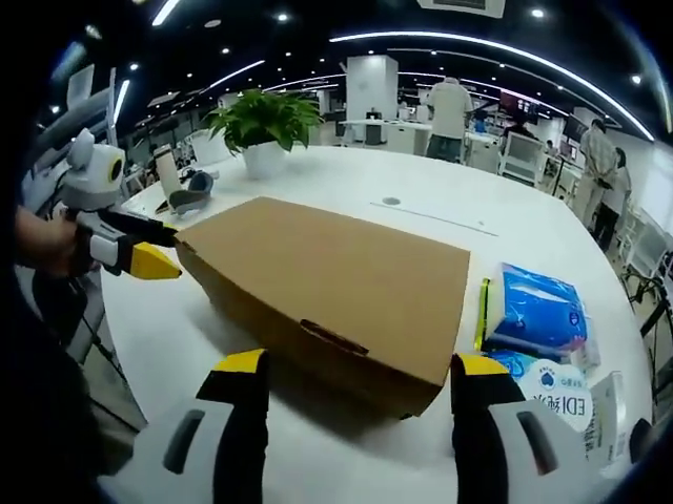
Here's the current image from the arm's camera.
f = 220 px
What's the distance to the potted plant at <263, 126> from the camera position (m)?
0.520 m
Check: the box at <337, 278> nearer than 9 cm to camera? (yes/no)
no
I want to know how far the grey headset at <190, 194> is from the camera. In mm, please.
456 mm
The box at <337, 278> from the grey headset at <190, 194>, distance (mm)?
555 mm
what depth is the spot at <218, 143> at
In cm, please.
101.5 cm
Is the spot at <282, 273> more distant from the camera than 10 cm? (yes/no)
yes
